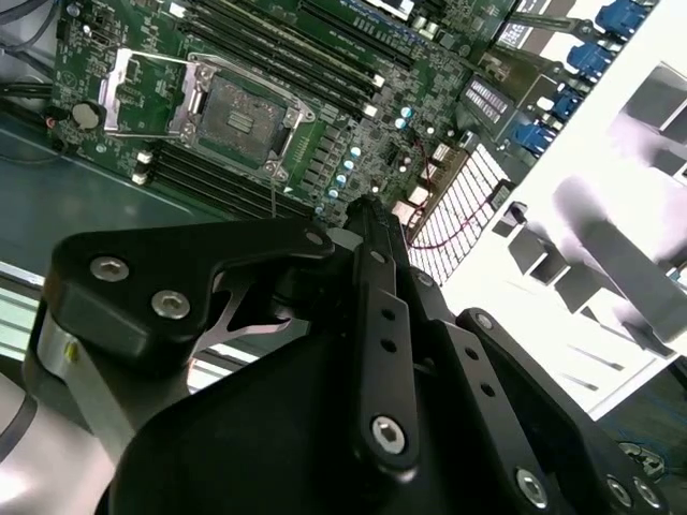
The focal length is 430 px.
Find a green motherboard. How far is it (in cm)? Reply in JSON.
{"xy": [239, 107], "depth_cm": 33.1}
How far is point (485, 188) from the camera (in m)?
0.26
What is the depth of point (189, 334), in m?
0.07
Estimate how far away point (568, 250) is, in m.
0.41
